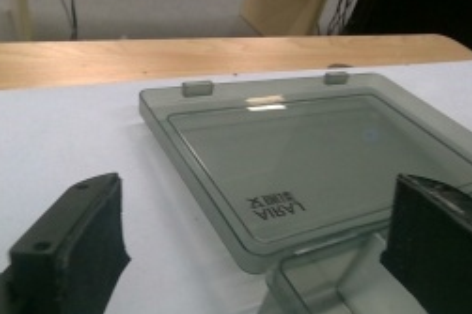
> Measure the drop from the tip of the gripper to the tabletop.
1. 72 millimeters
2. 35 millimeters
1.
